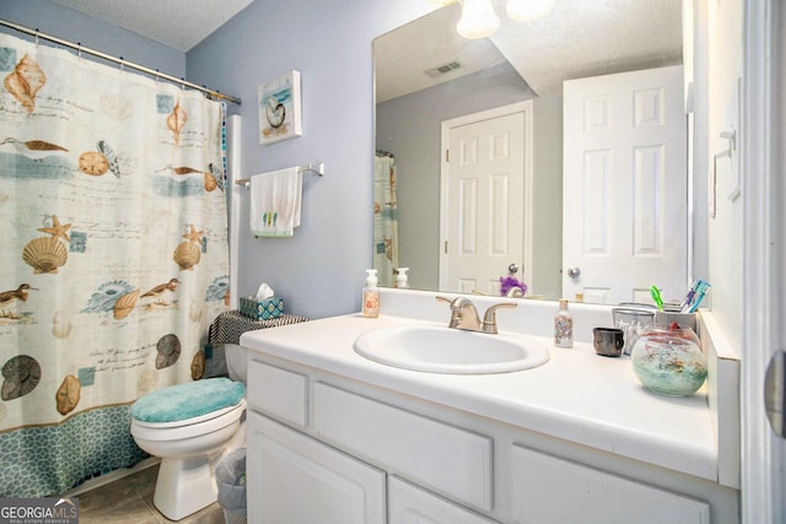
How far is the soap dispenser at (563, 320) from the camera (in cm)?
97.5
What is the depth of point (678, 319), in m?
0.795
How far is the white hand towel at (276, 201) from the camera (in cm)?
176.8
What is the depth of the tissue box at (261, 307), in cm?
171.1
